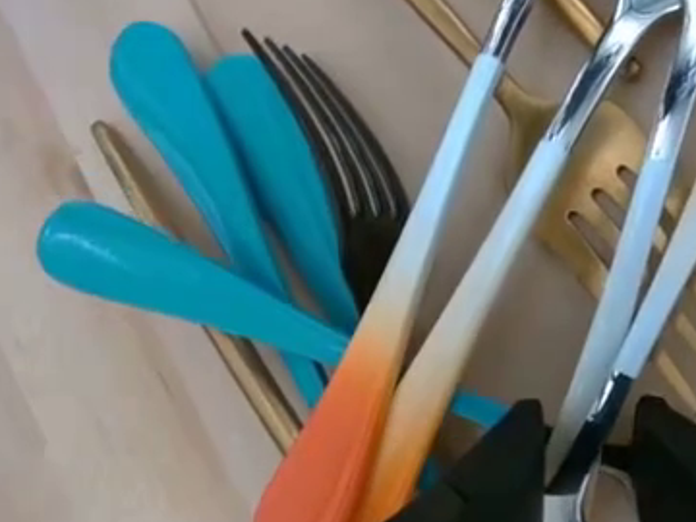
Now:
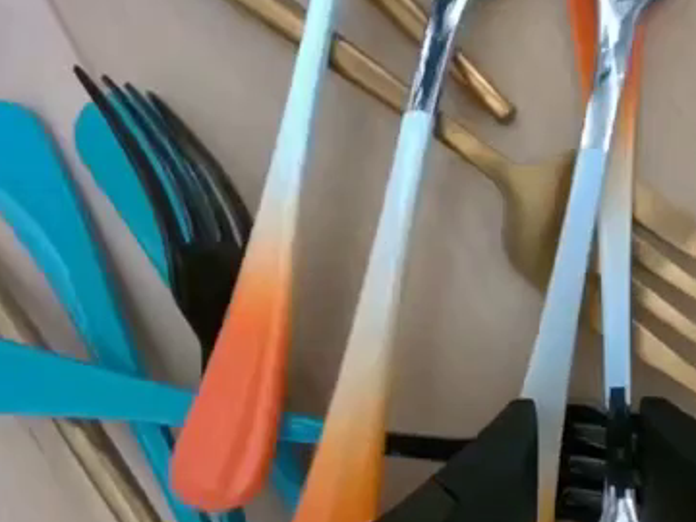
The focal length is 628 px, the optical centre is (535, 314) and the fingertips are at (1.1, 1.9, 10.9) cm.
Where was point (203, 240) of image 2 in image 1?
[365, 212]
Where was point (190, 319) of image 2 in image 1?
[346, 276]
